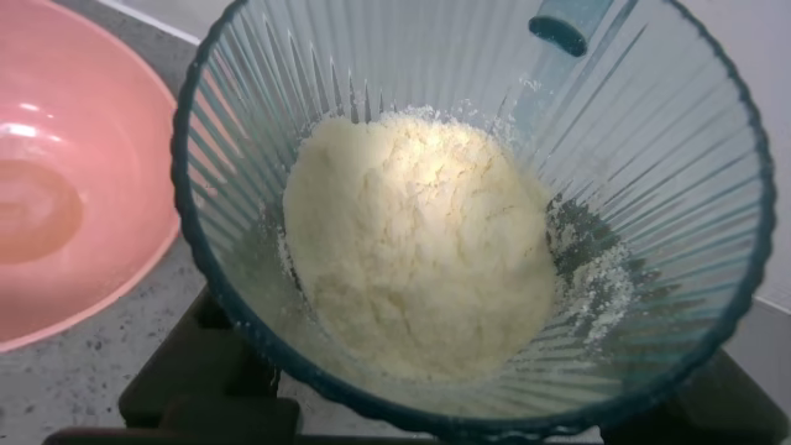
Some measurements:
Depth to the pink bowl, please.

Approximately 208 mm

